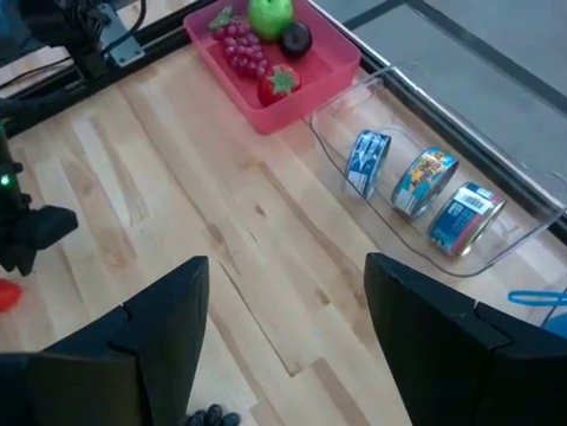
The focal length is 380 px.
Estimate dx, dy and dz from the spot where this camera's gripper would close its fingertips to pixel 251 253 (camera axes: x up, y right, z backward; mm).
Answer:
(-35, -47, -391)

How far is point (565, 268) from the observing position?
0.47m

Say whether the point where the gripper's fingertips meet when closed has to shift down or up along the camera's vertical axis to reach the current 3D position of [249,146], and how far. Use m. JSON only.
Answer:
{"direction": "up", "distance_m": 0.118}

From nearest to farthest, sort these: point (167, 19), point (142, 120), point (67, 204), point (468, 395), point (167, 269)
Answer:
point (468, 395) → point (167, 269) → point (67, 204) → point (142, 120) → point (167, 19)

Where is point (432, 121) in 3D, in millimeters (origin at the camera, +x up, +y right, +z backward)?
(132, 214, -565)

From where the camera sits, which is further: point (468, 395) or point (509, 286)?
point (509, 286)

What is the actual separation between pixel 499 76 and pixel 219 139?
5.231 feet

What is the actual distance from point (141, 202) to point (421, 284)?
0.52 meters

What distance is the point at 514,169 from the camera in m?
0.51

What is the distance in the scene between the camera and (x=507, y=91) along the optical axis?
5.471 feet

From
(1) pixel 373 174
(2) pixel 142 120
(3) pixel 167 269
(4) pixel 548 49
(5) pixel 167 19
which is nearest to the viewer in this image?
(1) pixel 373 174

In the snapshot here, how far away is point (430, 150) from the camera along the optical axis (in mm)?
455

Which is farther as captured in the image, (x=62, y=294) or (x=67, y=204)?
(x=67, y=204)

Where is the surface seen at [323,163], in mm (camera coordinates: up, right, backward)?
(70, 56, -556)

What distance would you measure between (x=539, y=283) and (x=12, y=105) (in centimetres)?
78.4

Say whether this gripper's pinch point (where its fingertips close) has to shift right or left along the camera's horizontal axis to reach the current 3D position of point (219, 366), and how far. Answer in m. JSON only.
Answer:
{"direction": "left", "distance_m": 0.078}

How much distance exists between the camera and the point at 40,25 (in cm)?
51.9

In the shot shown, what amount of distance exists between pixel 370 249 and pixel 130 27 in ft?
1.98

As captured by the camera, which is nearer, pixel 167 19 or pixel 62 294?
pixel 62 294

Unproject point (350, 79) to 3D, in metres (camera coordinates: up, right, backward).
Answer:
(0.200, 0.099, -0.582)

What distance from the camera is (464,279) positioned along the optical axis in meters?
0.47

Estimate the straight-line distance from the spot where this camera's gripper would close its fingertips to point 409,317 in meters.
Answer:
0.03

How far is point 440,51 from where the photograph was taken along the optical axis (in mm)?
1795

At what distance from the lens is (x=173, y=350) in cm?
7.2

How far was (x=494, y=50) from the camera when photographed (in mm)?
1776

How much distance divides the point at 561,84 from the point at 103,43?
1806 mm

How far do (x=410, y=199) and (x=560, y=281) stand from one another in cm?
19.8
